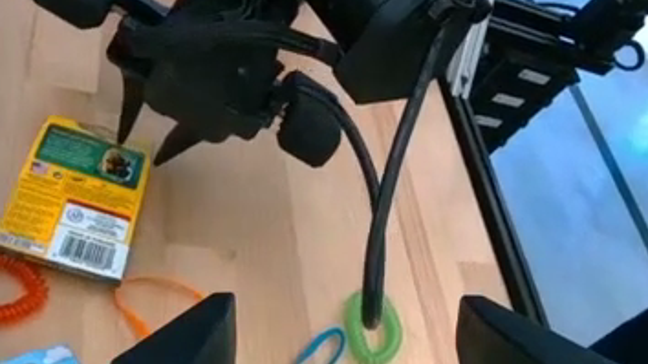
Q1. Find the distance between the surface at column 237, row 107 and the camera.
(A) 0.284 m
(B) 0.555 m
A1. A

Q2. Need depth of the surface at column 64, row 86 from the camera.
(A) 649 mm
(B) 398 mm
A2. B

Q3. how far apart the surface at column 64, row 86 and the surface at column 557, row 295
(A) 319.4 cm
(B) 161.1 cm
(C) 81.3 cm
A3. B

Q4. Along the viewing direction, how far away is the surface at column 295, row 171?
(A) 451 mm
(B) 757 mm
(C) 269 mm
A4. A

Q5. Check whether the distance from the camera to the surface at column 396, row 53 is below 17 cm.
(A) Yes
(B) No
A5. B

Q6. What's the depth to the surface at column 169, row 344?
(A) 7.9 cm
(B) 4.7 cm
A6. A

